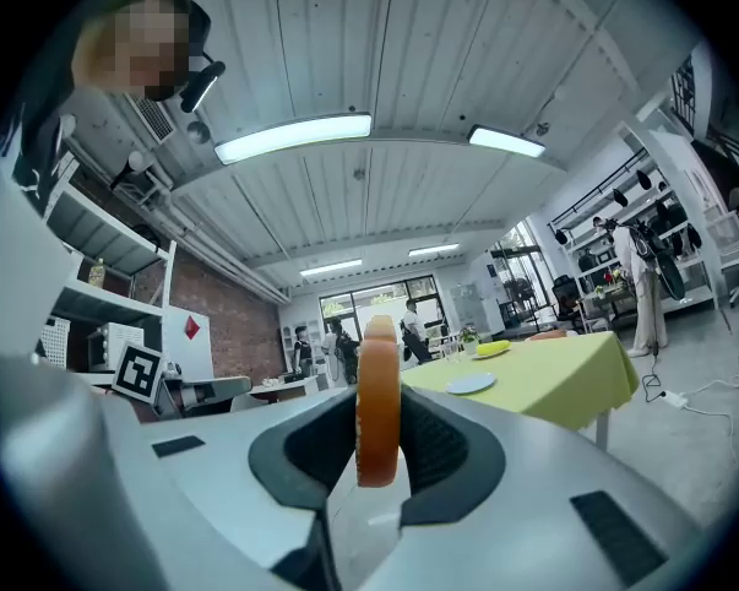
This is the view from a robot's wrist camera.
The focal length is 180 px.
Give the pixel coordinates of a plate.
<471, 383>
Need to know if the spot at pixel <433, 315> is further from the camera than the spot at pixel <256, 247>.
Yes
